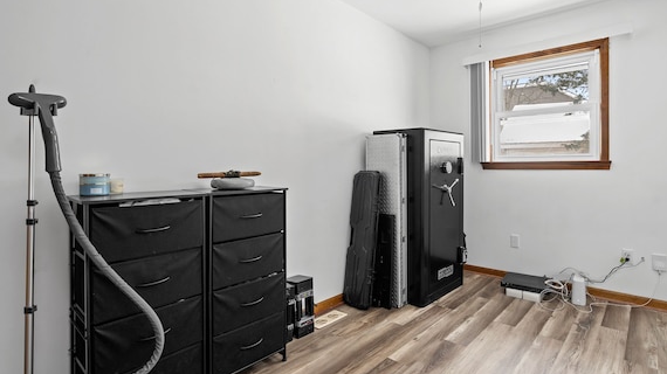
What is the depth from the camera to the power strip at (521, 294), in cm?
308.8
